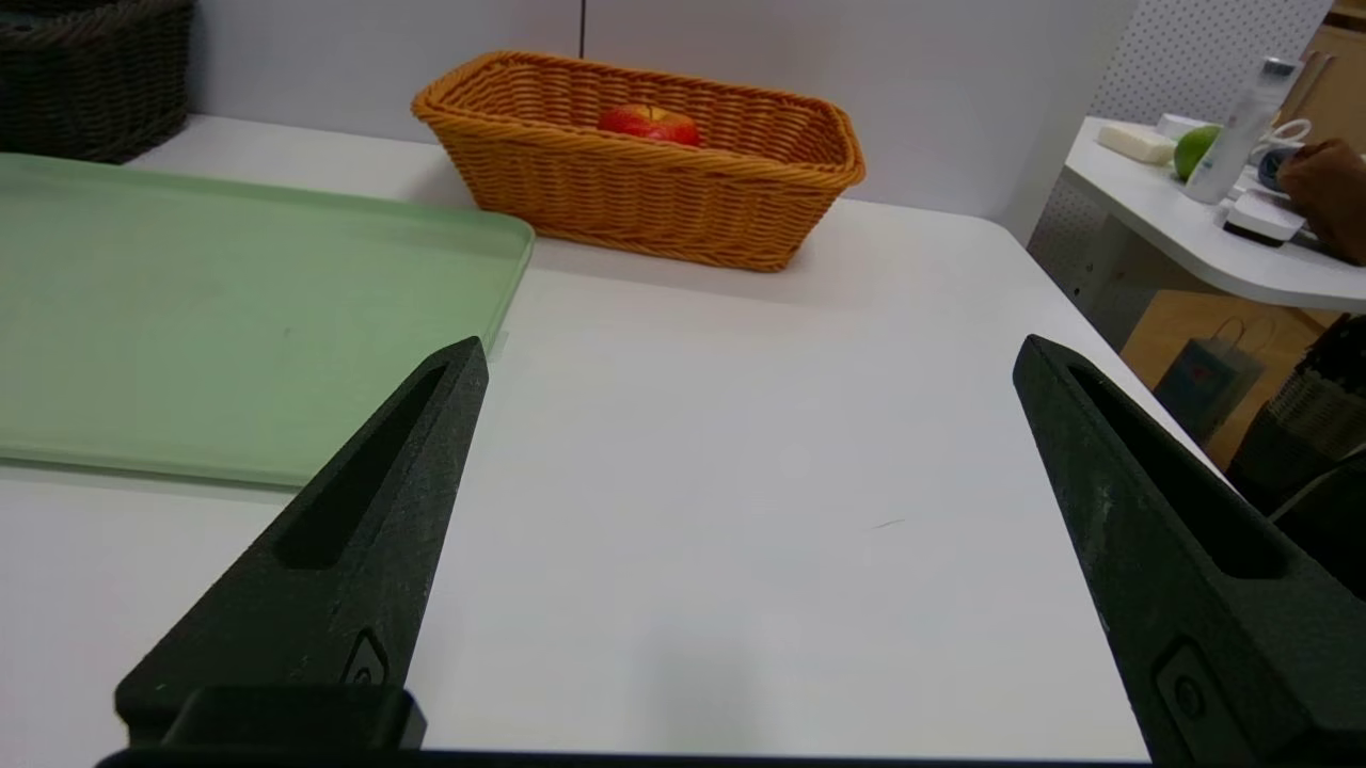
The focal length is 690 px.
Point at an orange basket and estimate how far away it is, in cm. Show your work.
Position in the image: (718, 204)
Edge pixels: (430, 127), (839, 193)
Apparent size = √((839 − 430)² + (193 − 127)²) = 414 px
True size ≈ 25.5 cm
Distance = focal length × true size / apparent size = 690 × 25.5 / 414 = 42.5 cm
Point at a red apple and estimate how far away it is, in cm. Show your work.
Position in the image: (642, 115)
Edge pixels: (604, 113), (697, 130)
Apparent size = √((697 − 604)² + (130 − 113)²) = 95 px
True size ≈ 6.7 cm
Distance = focal length × true size / apparent size = 690 × 6.7 / 95 = 48.7 cm
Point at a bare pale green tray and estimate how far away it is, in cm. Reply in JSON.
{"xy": [225, 307], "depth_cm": 37.0}
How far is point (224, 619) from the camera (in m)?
0.066
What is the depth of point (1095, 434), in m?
0.094
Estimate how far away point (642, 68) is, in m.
0.560
